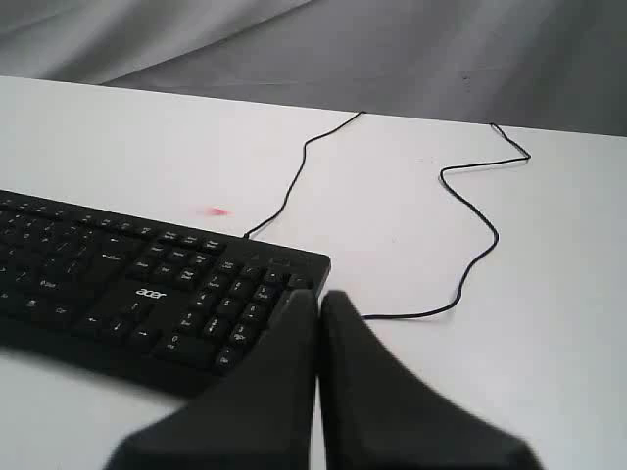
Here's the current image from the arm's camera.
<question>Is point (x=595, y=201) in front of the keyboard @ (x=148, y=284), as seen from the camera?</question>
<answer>No.</answer>
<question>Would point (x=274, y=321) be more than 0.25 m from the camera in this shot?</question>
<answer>Yes.</answer>
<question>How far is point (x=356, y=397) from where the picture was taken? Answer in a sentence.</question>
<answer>The range from the camera to point (x=356, y=397) is 6.9 cm.</answer>
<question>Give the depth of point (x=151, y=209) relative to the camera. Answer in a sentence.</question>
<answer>Point (x=151, y=209) has a depth from the camera of 47.4 cm.</answer>
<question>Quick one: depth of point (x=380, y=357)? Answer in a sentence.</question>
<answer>Measured from the camera, point (x=380, y=357) is 8.3 cm away.</answer>
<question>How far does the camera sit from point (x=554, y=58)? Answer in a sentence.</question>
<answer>Point (x=554, y=58) is at a depth of 111.0 cm.</answer>
